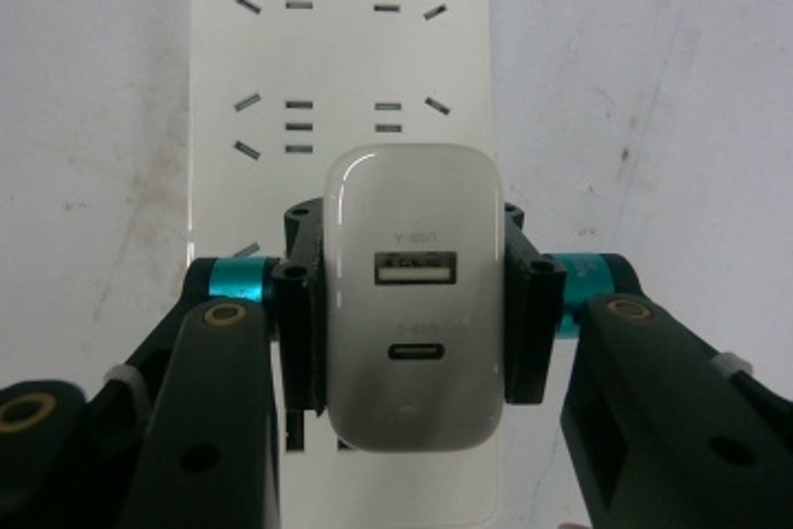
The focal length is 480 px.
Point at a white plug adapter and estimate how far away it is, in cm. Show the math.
Position in the image: (415, 203)
Endpoints: (414, 146), (414, 450)
Apparent span = 450 − 146 = 304 px
Physical span ≈ 5.7 cm
Depth = focal length × physical span / apparent span = 480 × 5.7 / 304 = 9.0 cm
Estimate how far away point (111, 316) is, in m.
0.15
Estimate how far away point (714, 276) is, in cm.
17.4
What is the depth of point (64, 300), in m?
0.15
